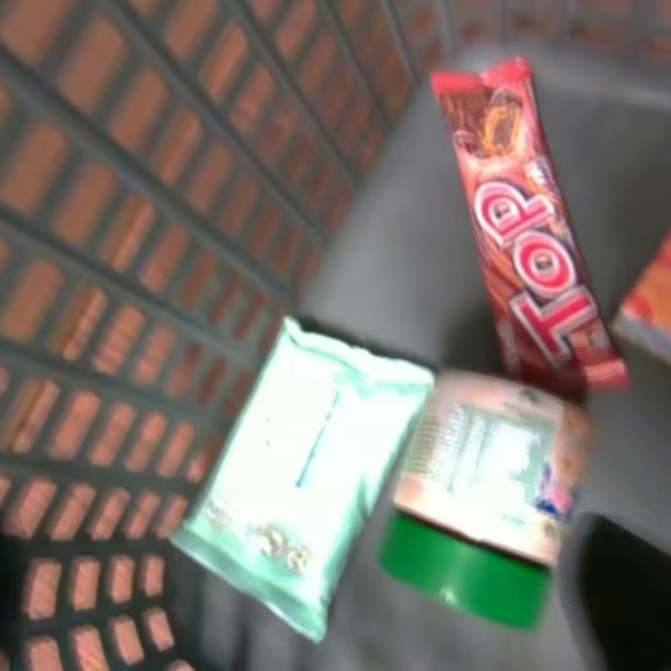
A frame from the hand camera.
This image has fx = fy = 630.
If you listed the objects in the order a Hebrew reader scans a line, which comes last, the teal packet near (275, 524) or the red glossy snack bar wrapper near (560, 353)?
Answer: the teal packet
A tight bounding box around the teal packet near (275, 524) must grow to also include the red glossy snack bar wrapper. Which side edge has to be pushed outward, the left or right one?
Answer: right
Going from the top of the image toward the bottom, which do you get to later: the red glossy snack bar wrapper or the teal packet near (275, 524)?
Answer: the teal packet
